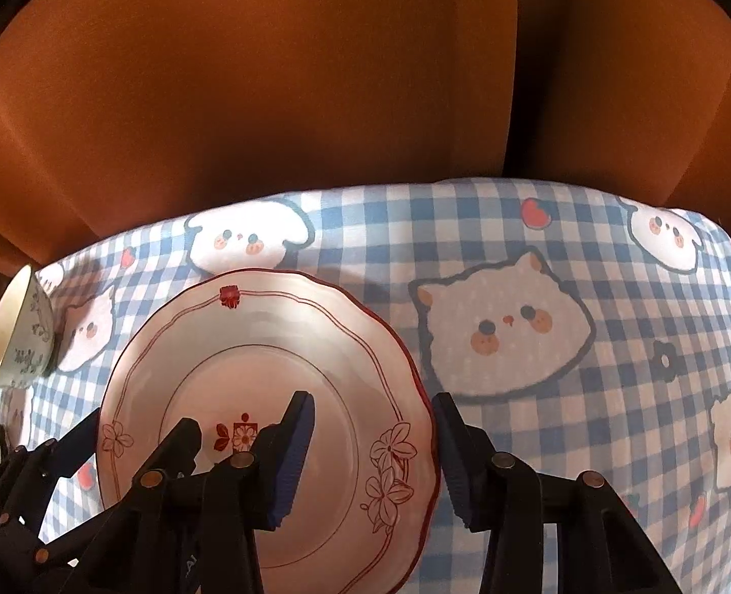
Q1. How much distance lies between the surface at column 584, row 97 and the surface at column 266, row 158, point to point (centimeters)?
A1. About 22.3 cm.

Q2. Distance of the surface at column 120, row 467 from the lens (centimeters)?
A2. About 10.8 cm.

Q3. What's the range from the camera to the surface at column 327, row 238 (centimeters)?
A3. About 20.1 cm.

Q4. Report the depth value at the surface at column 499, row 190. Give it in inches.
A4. About 7.4 in.

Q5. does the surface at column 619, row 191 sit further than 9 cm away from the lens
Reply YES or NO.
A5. YES.

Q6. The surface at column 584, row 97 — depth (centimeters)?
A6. About 13.7 cm.

